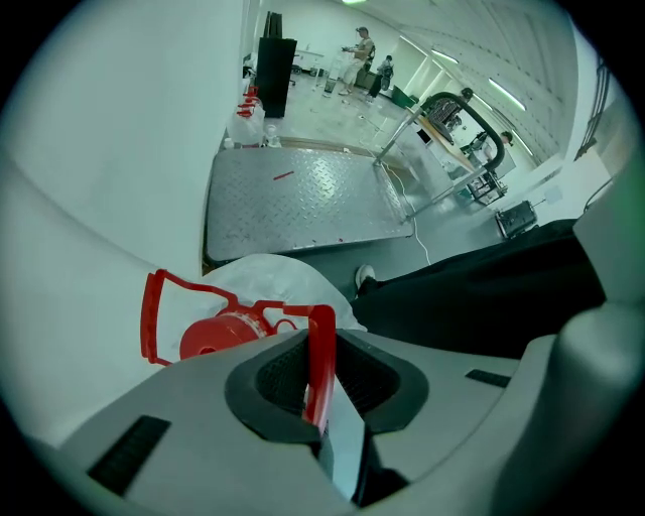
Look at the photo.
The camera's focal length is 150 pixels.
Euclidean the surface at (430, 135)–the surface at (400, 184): 2.9 ft
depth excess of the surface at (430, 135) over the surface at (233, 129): 1.4 ft
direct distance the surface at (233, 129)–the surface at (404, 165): 6.4 ft
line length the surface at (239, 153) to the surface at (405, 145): 3.1 ft
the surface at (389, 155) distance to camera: 6.1 ft
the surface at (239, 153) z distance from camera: 2.2 ft
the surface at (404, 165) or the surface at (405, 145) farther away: The surface at (404, 165)
